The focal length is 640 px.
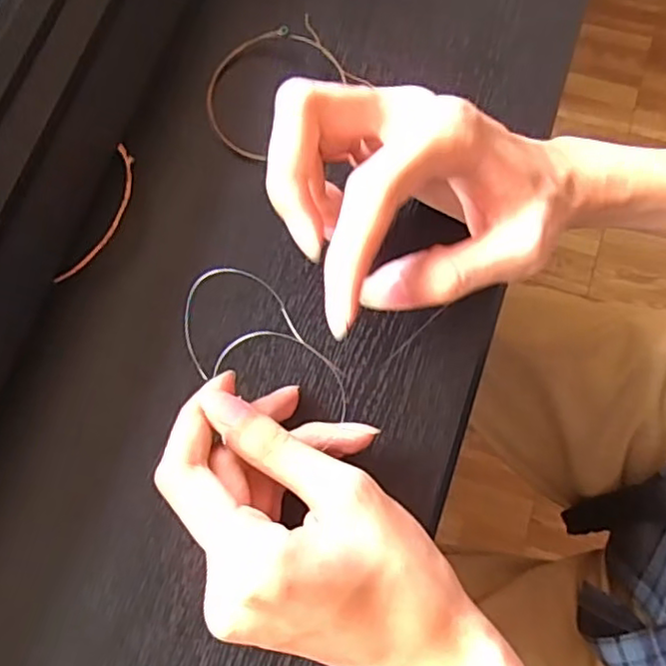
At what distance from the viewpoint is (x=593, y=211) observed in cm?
27.6

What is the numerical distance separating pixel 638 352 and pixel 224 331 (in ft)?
1.009

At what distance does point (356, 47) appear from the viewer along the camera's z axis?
32.8 centimetres

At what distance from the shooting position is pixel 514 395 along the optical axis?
0.475 m

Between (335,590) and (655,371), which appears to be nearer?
(335,590)

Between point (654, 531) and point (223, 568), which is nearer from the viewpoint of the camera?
point (223, 568)

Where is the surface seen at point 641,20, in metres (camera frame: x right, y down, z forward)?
(0.581, -0.589, 1.210)

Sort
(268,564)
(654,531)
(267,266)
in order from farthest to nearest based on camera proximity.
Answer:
(654,531)
(267,266)
(268,564)

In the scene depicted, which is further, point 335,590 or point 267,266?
point 267,266

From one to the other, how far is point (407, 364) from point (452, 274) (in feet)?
0.258

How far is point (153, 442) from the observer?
274 mm

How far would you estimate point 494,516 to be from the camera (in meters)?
0.975

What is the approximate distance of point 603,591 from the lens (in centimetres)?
45.3

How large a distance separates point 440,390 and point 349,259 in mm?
103

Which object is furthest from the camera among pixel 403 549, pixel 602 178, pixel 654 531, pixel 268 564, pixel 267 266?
pixel 654 531

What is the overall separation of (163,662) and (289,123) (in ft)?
0.706

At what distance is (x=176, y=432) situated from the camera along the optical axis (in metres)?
0.230

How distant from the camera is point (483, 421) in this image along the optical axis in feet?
1.648

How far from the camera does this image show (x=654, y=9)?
3.971ft

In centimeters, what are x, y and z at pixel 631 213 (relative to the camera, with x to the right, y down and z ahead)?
(13.3, -5.3, 28.5)

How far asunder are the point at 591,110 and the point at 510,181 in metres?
1.040

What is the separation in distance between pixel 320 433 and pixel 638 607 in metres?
0.308

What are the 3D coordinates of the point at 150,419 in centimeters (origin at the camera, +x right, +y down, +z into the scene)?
(-7.9, 3.8, 27.5)
